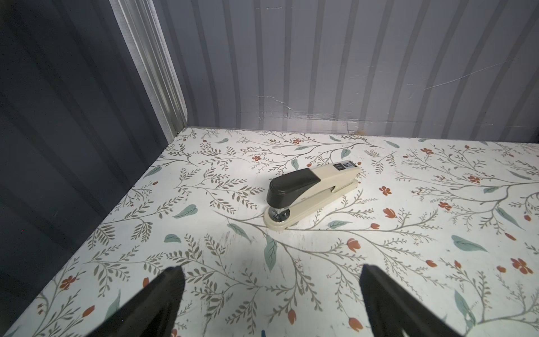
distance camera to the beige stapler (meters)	0.22
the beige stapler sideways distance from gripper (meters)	0.04 to the right
